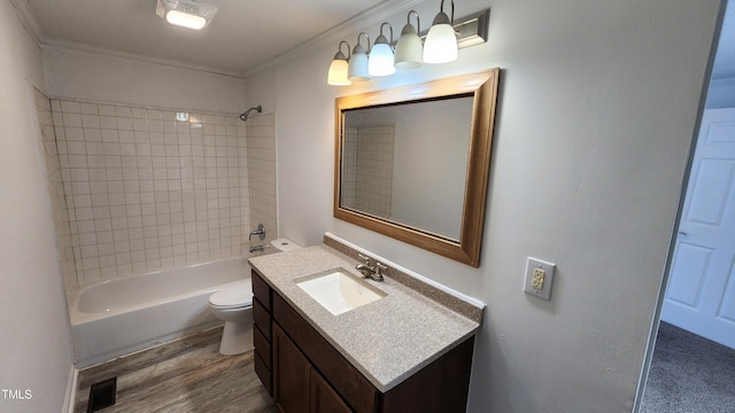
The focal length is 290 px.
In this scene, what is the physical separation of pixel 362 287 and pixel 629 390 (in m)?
1.06

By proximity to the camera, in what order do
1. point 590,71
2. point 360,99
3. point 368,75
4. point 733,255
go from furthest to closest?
point 733,255 → point 360,99 → point 368,75 → point 590,71

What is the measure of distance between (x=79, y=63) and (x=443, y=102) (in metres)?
2.84

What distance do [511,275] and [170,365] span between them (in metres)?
2.35

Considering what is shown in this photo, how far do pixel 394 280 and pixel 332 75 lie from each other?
1128mm

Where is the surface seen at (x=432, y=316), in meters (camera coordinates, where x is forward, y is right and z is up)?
(1.24, 0.27, -0.46)

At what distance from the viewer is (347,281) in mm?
1648

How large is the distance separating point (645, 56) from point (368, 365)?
1.18 m

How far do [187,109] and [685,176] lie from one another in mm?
3361

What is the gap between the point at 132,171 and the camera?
2.64 m

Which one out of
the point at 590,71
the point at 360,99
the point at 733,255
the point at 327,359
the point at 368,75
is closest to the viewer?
the point at 590,71

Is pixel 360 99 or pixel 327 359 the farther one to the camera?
pixel 360 99

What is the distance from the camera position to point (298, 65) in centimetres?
220

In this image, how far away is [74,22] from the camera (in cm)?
182

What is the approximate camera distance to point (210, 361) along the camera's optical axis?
7.01ft

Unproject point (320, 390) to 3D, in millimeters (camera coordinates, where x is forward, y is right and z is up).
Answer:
(1178, -186, -738)

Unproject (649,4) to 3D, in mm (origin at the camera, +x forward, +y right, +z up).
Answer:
(767, 734, 528)

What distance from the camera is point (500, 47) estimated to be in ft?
3.54

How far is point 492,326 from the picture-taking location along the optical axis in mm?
1177

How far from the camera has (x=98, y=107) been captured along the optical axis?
2428 millimetres

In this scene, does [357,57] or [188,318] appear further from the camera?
[188,318]

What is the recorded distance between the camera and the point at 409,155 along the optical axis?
1485 millimetres

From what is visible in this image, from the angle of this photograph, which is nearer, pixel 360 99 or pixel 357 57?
pixel 357 57
